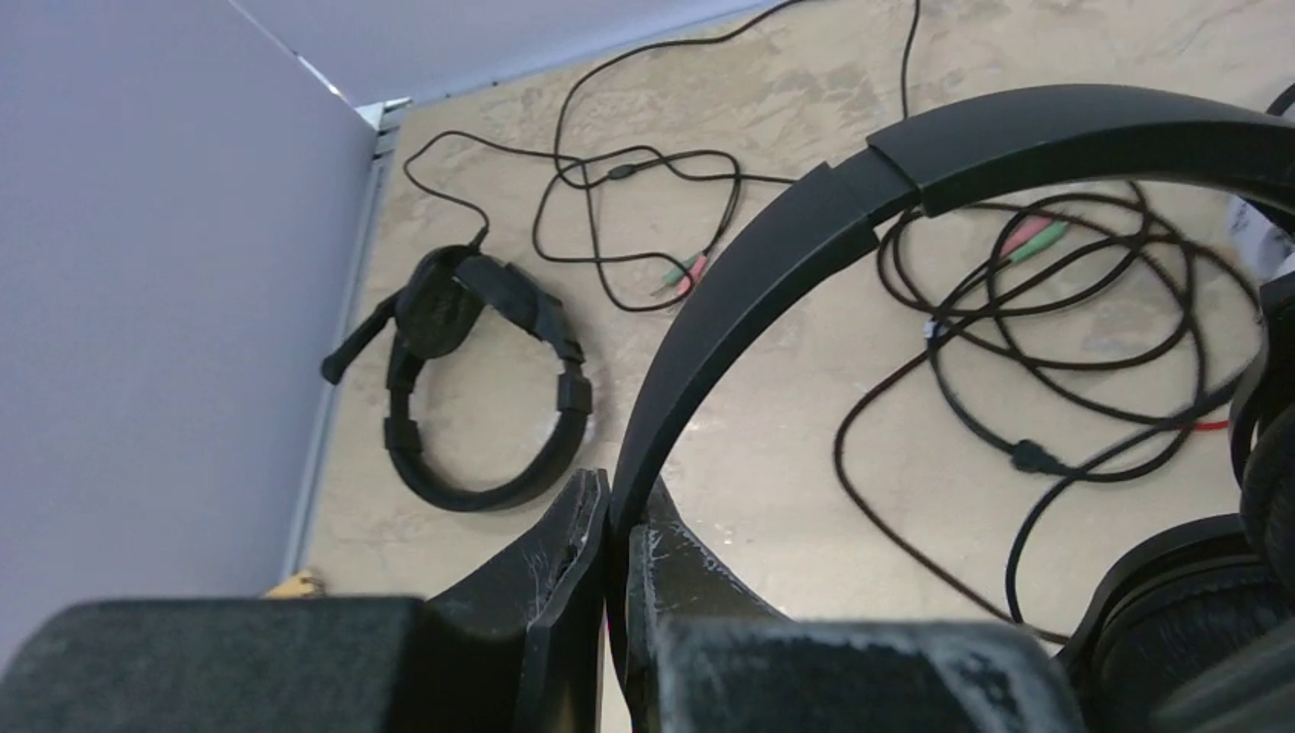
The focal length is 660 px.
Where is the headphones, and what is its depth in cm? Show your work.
Pixel: (460, 281)
Opposite edges: (394, 467), (557, 299)
Size in the image = √((557 − 394)² + (467 − 299)²) = 234 px
True size ≈ 16.7 cm
Depth = focal length × true size ÷ size in the image = 660 × 16.7 ÷ 234 = 47.1 cm
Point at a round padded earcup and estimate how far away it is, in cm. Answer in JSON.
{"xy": [1188, 625], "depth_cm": 13.1}
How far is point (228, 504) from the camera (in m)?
0.515
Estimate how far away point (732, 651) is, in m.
0.032
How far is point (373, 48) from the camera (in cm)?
61.4
